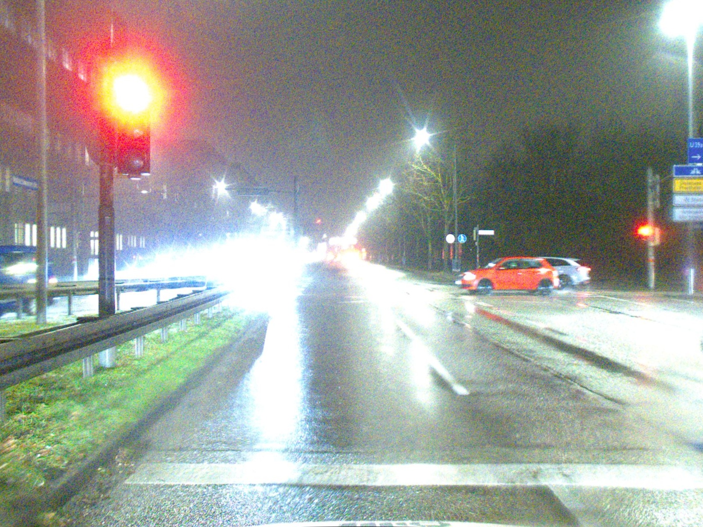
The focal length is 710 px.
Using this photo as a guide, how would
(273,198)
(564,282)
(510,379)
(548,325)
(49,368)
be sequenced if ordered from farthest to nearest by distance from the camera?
(273,198), (564,282), (548,325), (510,379), (49,368)

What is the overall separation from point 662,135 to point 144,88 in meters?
22.4

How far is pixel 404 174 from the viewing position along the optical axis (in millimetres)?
58557

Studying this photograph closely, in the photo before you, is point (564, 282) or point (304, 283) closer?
point (564, 282)

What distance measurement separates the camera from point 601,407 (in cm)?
755

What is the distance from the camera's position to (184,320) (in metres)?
12.0

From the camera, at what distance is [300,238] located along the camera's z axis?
42195 millimetres

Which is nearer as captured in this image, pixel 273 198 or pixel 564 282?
pixel 564 282

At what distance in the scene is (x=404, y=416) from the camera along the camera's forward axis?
23.3 feet

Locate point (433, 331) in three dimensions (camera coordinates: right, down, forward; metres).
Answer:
(1.70, 1.36, 14.79)

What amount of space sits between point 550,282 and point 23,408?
24294 mm

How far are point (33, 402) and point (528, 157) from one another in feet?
220

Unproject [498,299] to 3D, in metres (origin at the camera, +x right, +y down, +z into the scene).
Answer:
(4.99, 1.17, 24.08)

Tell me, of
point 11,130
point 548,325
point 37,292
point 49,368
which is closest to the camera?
point 49,368

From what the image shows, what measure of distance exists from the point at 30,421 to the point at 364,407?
3.34m

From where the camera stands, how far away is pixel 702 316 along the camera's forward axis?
58.1ft

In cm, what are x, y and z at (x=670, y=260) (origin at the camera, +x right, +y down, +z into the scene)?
(2184, -19, 4841)

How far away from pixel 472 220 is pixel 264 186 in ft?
53.7

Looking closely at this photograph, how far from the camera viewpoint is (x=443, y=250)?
53.0 meters

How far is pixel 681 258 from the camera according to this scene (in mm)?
48195

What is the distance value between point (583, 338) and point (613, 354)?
7.37ft

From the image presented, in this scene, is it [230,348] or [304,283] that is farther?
[304,283]

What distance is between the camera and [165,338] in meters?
11.1
